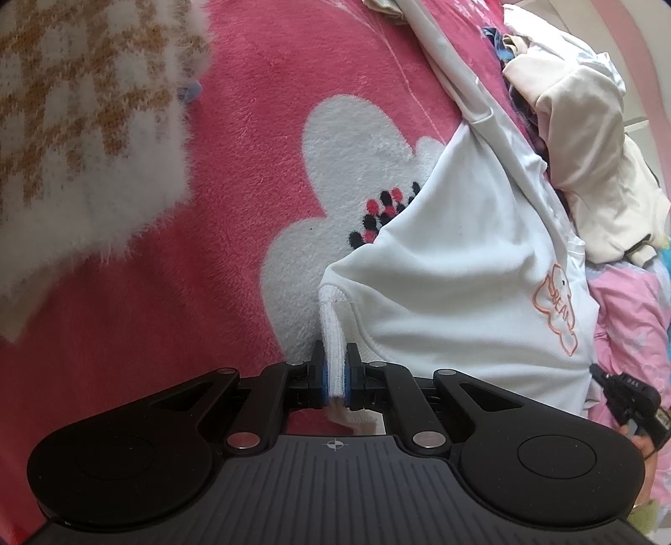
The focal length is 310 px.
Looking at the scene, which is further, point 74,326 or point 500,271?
point 500,271

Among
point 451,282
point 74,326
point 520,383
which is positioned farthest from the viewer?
point 520,383

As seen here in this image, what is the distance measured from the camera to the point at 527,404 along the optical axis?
0.067 meters

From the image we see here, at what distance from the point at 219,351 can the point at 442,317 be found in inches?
5.35

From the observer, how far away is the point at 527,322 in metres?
0.251

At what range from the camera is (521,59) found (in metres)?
0.365

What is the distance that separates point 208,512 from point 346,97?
0.212 m

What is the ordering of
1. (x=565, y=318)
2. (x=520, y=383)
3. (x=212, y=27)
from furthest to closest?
(x=565, y=318) > (x=520, y=383) > (x=212, y=27)

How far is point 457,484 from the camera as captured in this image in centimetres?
4.7

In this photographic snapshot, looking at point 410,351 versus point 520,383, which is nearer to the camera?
point 410,351

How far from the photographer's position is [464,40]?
35.1cm

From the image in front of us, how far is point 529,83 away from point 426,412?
0.540 metres

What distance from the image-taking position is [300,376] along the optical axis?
0.102 metres

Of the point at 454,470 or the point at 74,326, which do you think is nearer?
the point at 454,470

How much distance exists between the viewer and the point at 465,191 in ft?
0.801

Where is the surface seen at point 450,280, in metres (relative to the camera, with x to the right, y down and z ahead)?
(0.073, 0.003, 0.194)

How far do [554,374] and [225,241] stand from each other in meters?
0.343

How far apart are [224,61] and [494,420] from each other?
0.622 feet

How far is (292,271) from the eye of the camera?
0.148 metres

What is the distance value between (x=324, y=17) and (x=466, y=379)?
0.250 metres

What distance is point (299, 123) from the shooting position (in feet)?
0.517

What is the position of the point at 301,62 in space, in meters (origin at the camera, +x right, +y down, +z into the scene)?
(-0.022, -0.133, 0.161)

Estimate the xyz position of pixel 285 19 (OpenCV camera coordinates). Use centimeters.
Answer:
(-3.5, -17.2, 15.6)
